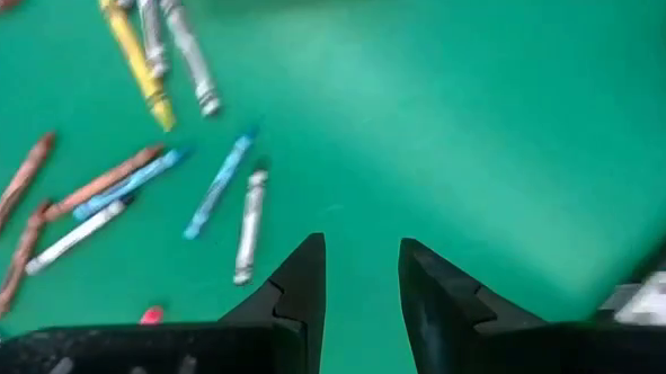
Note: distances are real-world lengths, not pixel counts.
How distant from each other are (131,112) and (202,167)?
5.9cm

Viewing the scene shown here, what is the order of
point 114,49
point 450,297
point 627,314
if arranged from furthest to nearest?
point 627,314 → point 114,49 → point 450,297

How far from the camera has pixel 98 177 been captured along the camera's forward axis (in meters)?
0.244

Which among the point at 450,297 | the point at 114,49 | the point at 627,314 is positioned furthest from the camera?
the point at 627,314

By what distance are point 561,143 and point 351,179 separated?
0.151m

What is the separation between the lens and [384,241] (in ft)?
0.850

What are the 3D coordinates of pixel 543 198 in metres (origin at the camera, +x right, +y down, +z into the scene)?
(0.150, 0.009, 0.260)

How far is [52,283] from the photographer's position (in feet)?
0.824

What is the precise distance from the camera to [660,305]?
0.277 metres

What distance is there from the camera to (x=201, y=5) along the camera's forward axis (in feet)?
0.764

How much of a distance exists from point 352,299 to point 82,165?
0.683ft

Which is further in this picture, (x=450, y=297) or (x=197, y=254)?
(x=197, y=254)

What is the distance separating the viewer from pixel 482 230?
0.260 metres

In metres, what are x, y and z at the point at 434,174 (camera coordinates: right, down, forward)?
(0.070, -0.009, 0.252)

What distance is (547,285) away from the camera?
27.0 cm

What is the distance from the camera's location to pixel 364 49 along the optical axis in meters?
0.242

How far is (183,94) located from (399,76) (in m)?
0.144

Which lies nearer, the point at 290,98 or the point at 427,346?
the point at 427,346

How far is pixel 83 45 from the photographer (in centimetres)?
23.4

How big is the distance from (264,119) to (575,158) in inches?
8.64

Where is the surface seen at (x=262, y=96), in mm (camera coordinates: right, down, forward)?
(-47, -59, 238)

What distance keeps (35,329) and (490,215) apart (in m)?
0.336
